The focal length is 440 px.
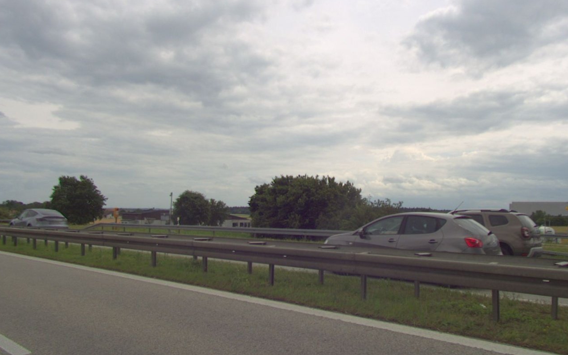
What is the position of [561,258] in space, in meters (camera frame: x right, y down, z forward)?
(3.87, 1.10, 6.06)

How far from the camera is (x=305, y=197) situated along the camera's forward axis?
121ft

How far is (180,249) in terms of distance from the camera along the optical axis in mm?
9462

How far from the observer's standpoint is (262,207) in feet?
146

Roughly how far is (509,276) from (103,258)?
11.0m

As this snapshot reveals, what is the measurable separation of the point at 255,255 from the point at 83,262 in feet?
20.3

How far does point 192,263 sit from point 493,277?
8.22 meters

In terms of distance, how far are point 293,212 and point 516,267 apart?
31801 mm

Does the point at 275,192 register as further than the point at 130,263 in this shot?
Yes

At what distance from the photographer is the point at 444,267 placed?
5584 mm

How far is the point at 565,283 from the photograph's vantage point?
4763mm

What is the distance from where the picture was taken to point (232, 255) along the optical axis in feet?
27.0

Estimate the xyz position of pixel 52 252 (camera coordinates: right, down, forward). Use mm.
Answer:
(-7635, 2433, 14764)

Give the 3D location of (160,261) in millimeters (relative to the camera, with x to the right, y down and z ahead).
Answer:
(-3414, 2249, 12251)

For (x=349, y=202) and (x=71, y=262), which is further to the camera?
(x=349, y=202)

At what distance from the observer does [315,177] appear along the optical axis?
39.4 meters

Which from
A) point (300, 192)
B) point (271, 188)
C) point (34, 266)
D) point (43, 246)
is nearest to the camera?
point (34, 266)

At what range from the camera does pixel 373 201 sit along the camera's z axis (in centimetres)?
3440

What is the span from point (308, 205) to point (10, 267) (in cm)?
2766

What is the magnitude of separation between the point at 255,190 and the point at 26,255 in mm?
32216

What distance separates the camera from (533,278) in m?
4.96

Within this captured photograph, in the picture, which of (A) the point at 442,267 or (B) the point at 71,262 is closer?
(A) the point at 442,267

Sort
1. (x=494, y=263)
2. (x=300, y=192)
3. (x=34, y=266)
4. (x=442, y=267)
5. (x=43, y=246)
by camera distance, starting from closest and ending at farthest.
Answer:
(x=442, y=267)
(x=494, y=263)
(x=34, y=266)
(x=43, y=246)
(x=300, y=192)
